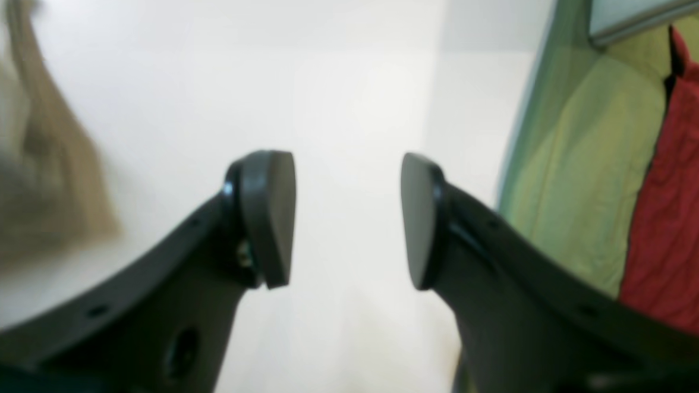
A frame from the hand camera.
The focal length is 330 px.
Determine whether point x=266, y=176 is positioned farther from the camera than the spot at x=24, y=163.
No
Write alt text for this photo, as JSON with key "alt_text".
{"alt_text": "Two dark gripper fingers over a plain white surface, with green and red material at the right and a blurry greyish-brown object at the left."}
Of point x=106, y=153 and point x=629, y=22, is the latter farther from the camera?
Yes
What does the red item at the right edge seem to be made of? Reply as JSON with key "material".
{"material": "fabric"}
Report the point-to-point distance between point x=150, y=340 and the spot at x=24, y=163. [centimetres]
Around 19.3 cm
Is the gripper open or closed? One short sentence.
The gripper is open.
